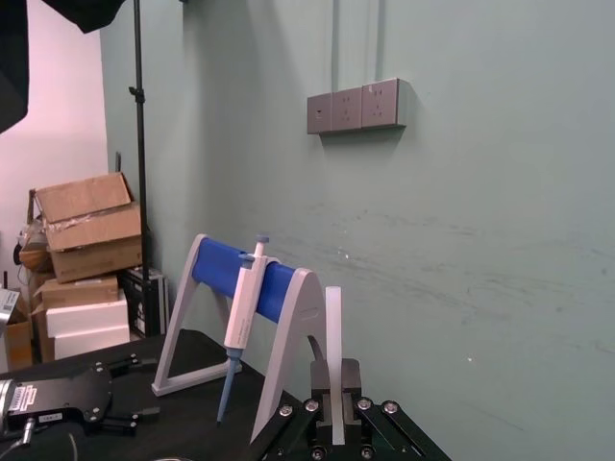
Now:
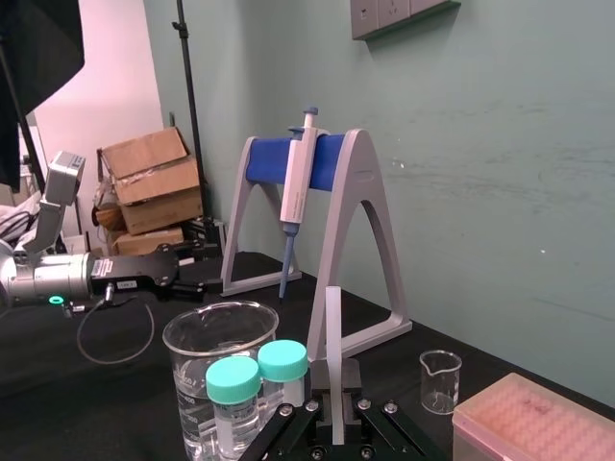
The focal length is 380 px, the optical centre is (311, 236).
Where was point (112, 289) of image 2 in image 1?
[33, 426]
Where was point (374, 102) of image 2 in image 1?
[323, 192]
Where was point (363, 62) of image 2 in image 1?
[316, 154]
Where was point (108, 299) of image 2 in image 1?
[25, 440]
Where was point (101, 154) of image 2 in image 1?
[34, 195]
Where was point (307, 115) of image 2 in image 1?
[259, 244]
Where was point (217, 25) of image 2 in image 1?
[175, 83]
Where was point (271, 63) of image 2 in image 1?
[226, 132]
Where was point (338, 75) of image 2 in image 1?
[291, 159]
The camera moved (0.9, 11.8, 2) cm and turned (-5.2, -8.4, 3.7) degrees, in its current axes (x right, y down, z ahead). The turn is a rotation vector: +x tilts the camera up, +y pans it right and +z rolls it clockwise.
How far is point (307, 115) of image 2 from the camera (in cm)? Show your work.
Match in image 1: (259, 244)
Lens distortion: small
Corrected for the turn = (259, 244) rotated by (5.2, 8.4, -3.7) degrees = (314, 211)
Shift in y = 211 - 115 = 96 px
Pixels from centre = 211 - 236 = -25 px
Depth = (focal length × move down - pixels from centre × move ahead) / shift = (380 × 11.8 - (-25) × 2) / 96 = (4484 - (-50)) / 96 = 4534 / 96 = 47.2 cm
